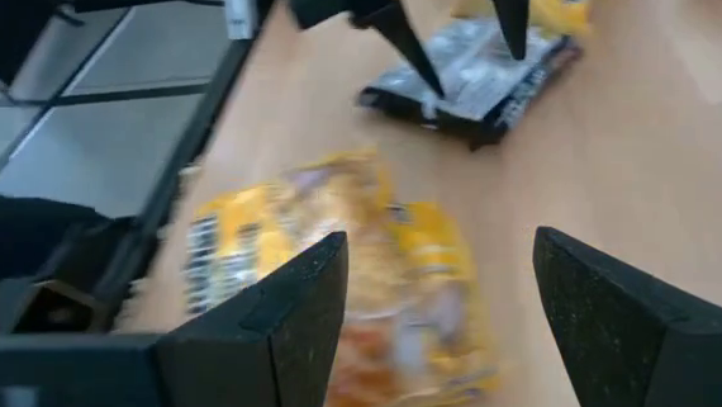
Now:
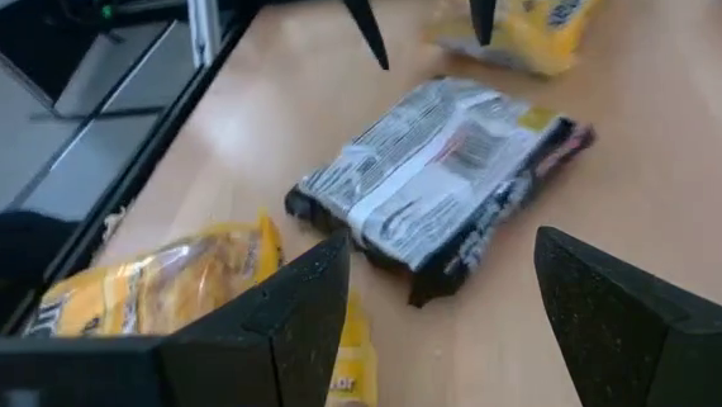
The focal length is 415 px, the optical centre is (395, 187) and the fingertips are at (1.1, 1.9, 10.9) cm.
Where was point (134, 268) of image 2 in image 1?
[268, 188]
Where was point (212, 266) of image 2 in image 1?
[350, 180]
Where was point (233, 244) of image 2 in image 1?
[357, 165]
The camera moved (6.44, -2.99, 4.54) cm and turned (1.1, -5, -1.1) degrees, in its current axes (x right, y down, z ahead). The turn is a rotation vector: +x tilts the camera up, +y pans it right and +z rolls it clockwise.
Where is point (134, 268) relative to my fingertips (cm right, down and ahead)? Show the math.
Match in image 1: (268, 188)
Lens distortion: small
Corrected for the turn = (268, 188) rotated by (-1.1, 5, 1.1) degrees = (307, 194)
Shift in x = 307 − 134 = 173 px
Pixels from centre = 307 − 395 = -88 px
Depth = (focal length × move right − pixels from centre × move ahead) / shift = (415 × 6.44 − (-88) × 4.54) / 173 = (2672.6 − (-399.52)) / 173 = 3072.12 / 173 = 17.8 cm
Right of the camera = (x − centre x) × depth / focal length = (134 − 395) × 17.8 / 415 = -11.2 cm
Down from the camera = (y − centre y) × depth / focal length = (268 − 187) × 17.8 / 415 = 3.5 cm
From the fingertips = (right, down, depth) − fingertips = (-11.2, 3.5, 17.8) − (1.1, 1.9, 10.9) = (-12.3, 1.6, 6.9) cm
Would the fingertips close on that exact spot? no
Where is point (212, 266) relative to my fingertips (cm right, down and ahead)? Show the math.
Match in image 1: (350, 180)
Lens distortion: small
Corrected for the turn = (350, 180) rotated by (-1.1, 5, 1.1) degrees = (386, 187)
Shift in x = 386 − 212 = 174 px
Pixels from centre = 386 − 395 = -9 px
Depth = (focal length × move right − pixels from centre × move ahead) / shift = (415 × 6.44 − (-9) × 4.54) / 174 = (2672.6 − (-40.86)) / 174 = 2713.46 / 174 = 15.6 cm
Right of the camera = (x − centre x) × depth / focal length = (212 − 395) × 15.6 / 415 = -6.9 cm
Down from the camera = (y − centre y) × depth / focal length = (266 − 187) × 15.6 / 415 = 3.0 cm
From the fingertips = (right, down, depth) − fingertips = (-6.9, 3.0, 15.6) − (1.1, 1.9, 10.9) = (-8.0, 1.1, 4.7) cm
Would the fingertips close on that exact spot? no
